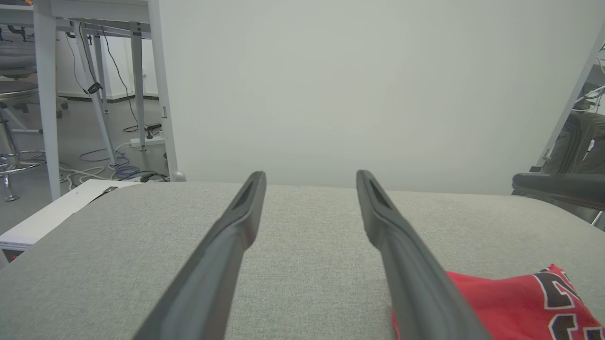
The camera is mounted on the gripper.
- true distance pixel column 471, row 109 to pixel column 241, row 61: 66.6 cm
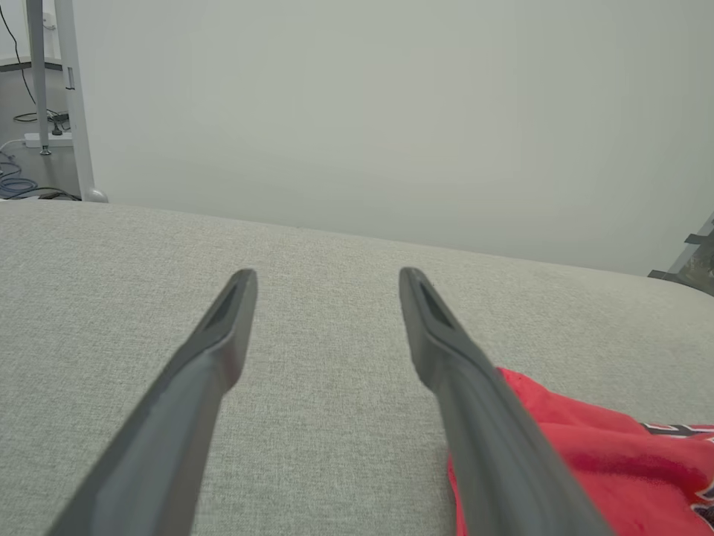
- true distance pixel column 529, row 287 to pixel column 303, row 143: 41.1 cm
